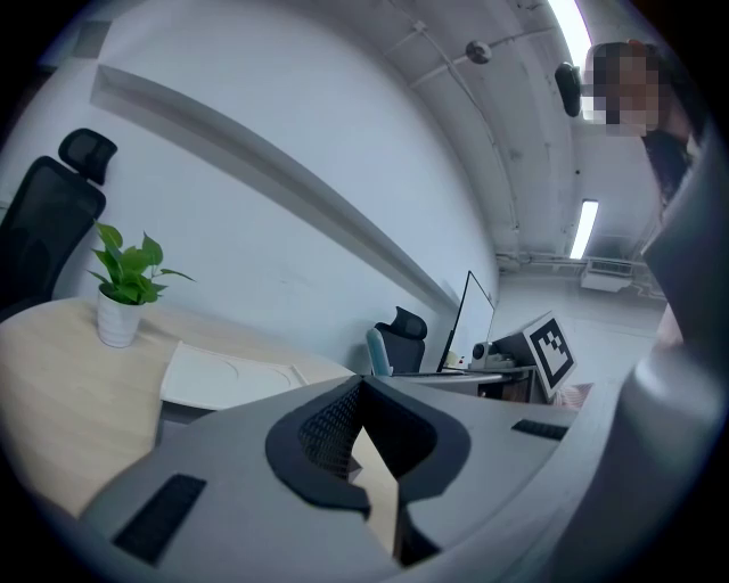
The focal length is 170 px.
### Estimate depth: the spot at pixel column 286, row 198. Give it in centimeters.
75.3

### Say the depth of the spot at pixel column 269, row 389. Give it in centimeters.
24.8

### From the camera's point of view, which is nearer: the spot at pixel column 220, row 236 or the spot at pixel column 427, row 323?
spot at pixel column 220, row 236

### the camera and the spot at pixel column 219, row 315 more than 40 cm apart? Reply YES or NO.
YES.

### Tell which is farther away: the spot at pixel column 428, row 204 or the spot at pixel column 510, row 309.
spot at pixel column 510, row 309

